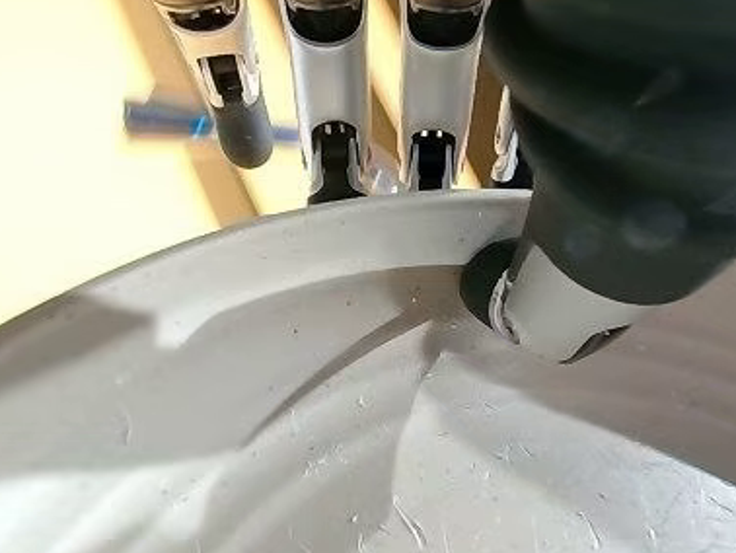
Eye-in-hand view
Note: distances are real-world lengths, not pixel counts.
Measured point to point, the point at x=557, y=466 and the point at x=201, y=341 are 3.0 inches apart.
Relative to the camera, the point at x=557, y=466 sits at a depth of 5.0 inches.
Looking through the camera, the point at x=201, y=341 is about 4.5 inches away.
In this image, the depth of the point at x=600, y=115 is roughly 2.4 inches.
Looking through the camera, the point at x=501, y=302 is about 4.2 inches away.
Seen from the camera, the point at x=709, y=483 lies at a depth of 5.1 inches.
